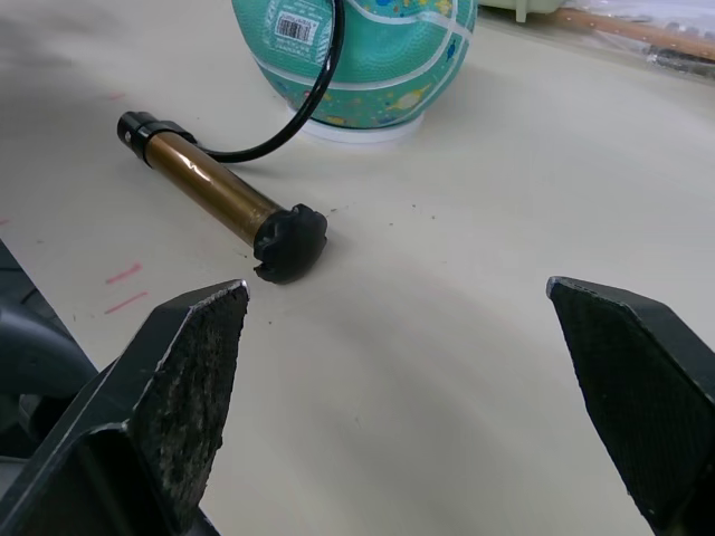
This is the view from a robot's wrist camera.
depth reading for the spot at <248, 270>: 9.8 inches
depth reading for the spot at <167, 460>: 2.4 inches
depth reading for the spot at <296, 484>: 6.6 inches
depth reading for the spot at <412, 389>: 7.7 inches
depth reading for the spot at <358, 101>: 11.6 inches
depth reading for the spot at <331, 348>: 8.3 inches
the spot at <365, 424> depth from viewpoint: 7.3 inches
